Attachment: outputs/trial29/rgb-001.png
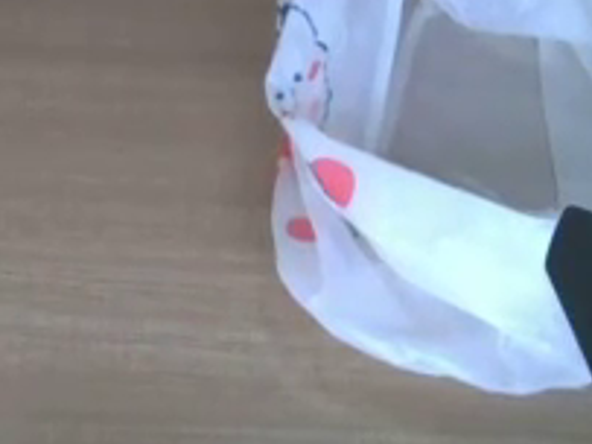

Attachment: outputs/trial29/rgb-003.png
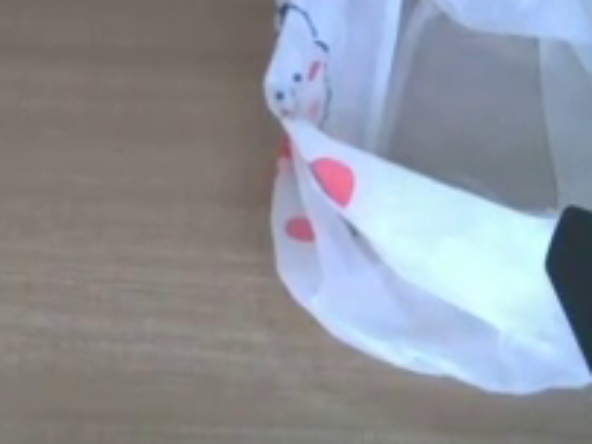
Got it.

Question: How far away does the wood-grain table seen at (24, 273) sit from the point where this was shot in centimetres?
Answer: 47.5 cm

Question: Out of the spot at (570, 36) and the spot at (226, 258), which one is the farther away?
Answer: The spot at (570, 36)

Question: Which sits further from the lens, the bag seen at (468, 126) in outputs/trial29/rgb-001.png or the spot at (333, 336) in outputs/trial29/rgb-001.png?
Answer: The bag seen at (468, 126) in outputs/trial29/rgb-001.png

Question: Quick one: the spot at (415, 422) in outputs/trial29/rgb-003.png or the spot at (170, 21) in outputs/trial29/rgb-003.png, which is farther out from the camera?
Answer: The spot at (170, 21) in outputs/trial29/rgb-003.png

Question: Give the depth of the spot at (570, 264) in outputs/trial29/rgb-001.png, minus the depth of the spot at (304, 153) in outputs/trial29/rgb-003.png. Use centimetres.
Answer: -34.2 cm

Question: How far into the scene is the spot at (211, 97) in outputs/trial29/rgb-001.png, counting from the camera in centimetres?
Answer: 57.5 cm

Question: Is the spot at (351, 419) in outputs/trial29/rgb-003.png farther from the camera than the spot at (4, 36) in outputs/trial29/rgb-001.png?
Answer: No

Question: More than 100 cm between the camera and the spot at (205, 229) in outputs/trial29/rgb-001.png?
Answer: No

